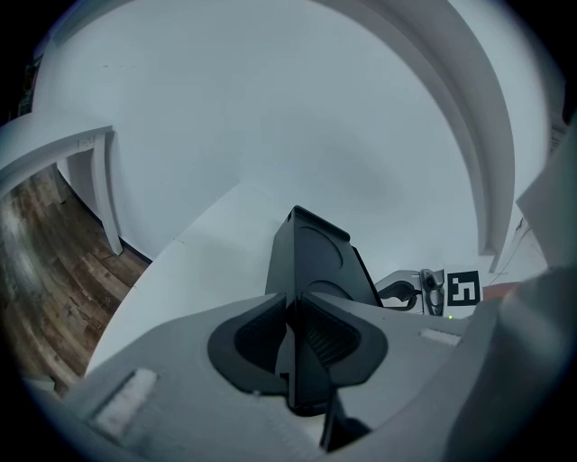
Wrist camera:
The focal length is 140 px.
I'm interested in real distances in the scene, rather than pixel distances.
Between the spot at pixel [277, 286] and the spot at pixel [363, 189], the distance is 34.8 cm.
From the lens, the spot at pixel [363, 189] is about 34.9 cm away.
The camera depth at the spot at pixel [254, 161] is 32.6 cm.
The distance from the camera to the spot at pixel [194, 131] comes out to 27.2 cm.
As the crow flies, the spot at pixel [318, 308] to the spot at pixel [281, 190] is 33.1 cm.
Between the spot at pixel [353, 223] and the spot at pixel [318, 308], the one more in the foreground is the spot at pixel [318, 308].
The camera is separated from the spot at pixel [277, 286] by 14.8 cm.
